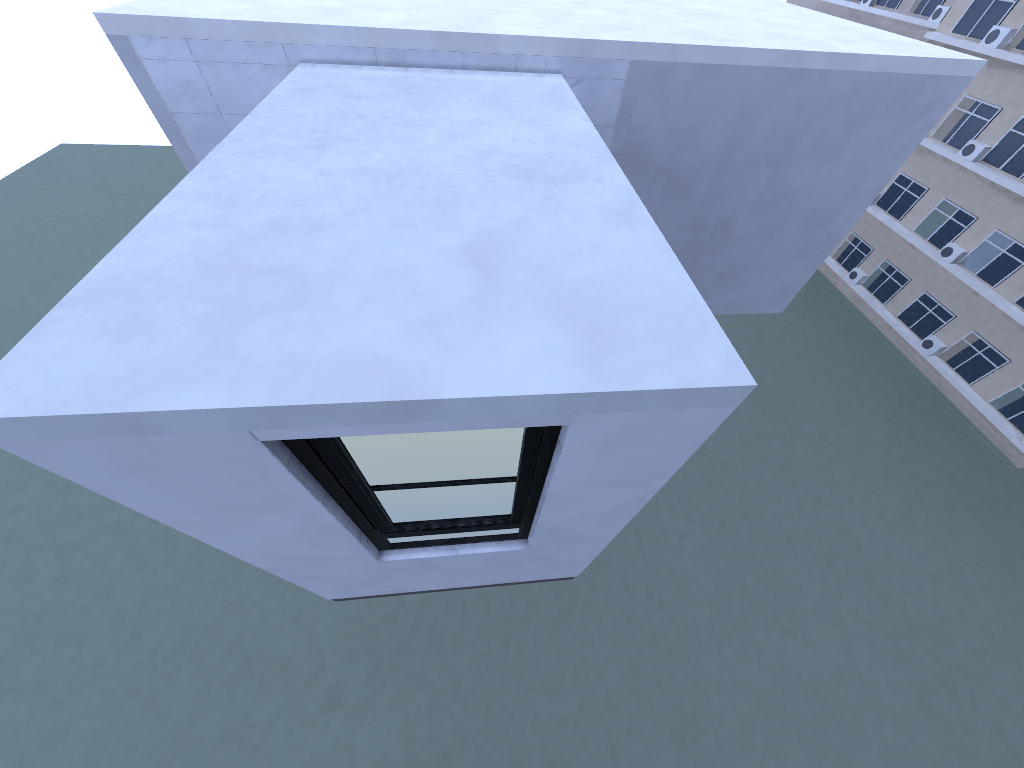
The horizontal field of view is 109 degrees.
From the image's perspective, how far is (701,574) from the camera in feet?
36.916

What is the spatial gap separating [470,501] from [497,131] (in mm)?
1887

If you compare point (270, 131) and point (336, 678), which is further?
point (336, 678)

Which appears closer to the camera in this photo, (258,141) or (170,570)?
(258,141)

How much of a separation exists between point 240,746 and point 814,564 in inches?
640.81

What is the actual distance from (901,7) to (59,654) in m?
43.508

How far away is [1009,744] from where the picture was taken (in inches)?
362.43

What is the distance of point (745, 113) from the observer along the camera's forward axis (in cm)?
304.7

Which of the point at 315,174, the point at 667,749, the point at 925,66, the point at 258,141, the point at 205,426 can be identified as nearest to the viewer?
the point at 205,426

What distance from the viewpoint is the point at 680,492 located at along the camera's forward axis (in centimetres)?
1284.9

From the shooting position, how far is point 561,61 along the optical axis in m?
2.676

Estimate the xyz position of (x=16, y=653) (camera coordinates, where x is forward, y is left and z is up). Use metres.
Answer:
(9.268, 12.448, -6.770)

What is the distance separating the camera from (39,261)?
61.179ft

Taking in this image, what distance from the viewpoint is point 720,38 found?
113.21 inches

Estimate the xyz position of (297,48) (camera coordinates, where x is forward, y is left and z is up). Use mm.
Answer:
(2495, 1450, 2269)

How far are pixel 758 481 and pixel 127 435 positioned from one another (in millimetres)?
16141

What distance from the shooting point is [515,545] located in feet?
6.729

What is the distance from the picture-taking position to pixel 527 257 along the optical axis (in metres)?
1.250

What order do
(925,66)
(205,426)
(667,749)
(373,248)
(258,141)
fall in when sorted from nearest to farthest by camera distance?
(205,426)
(373,248)
(258,141)
(925,66)
(667,749)

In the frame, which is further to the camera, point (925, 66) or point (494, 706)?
point (494, 706)

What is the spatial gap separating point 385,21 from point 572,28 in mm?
1373

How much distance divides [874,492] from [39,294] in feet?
118.631

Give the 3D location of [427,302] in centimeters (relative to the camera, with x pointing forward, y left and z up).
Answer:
(108.1, 24.8, 23.9)
